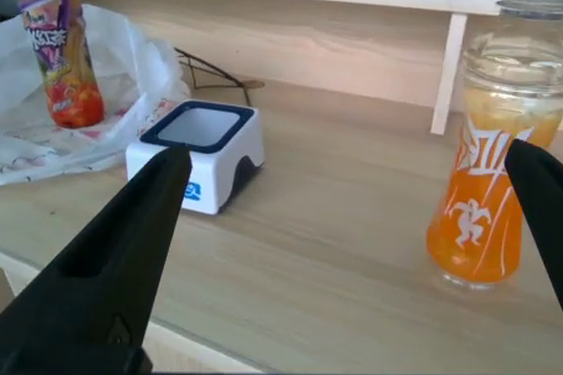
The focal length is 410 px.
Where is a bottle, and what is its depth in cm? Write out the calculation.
Position in the image: (520, 66)
Opposite edges: (465, 100), (556, 128)
Size in pixels = √((556 - 465)² + (128 - 100)²) = 95 px
Real size ≈ 5.4 cm
Distance = focal length · real size / size in pixels = 410 · 5.4 / 95 = 23.3 cm
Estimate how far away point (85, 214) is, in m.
0.378
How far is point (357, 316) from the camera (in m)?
0.291
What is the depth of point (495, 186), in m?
0.259
